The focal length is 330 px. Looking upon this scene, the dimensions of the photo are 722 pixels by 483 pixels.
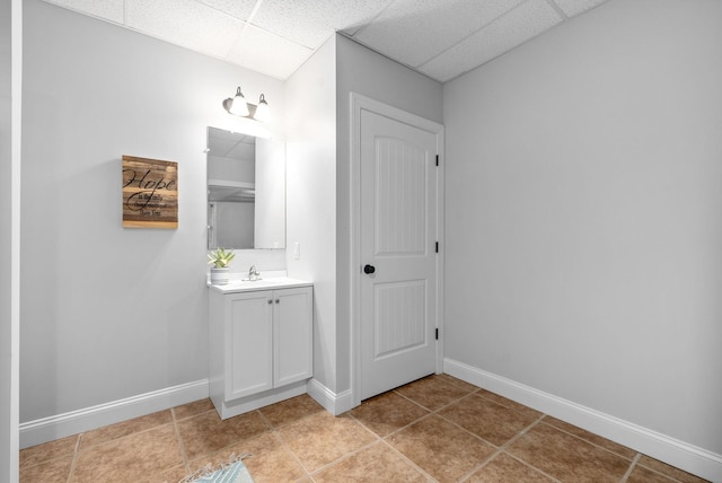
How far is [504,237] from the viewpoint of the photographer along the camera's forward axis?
8.27 feet

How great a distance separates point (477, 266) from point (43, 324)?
2990 mm

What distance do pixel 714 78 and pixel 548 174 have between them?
0.86 meters

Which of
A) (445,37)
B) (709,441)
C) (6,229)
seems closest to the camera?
(6,229)

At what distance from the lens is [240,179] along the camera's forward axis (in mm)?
2652

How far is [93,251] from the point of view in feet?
6.91

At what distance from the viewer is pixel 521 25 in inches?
87.4

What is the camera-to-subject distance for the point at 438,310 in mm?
2943

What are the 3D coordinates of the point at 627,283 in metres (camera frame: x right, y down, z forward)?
(1.58, 0.25, 1.92)

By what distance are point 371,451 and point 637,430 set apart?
1527mm

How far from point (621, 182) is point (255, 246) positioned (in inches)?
101

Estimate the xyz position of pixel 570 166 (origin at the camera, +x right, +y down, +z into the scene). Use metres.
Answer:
(1.39, -0.50, 2.16)

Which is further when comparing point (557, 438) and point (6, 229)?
point (557, 438)

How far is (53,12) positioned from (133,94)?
563mm

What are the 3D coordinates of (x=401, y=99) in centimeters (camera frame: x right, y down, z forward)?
(33, -116, 267)

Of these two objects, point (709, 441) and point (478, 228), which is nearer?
point (709, 441)

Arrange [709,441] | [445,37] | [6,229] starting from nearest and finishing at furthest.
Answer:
[6,229] < [709,441] < [445,37]

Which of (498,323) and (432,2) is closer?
(432,2)

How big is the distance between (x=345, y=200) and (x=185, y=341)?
5.22 ft

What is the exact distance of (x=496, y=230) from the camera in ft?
8.44

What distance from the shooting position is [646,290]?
1852 millimetres

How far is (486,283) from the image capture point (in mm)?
2646

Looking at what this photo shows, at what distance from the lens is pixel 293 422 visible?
215 centimetres
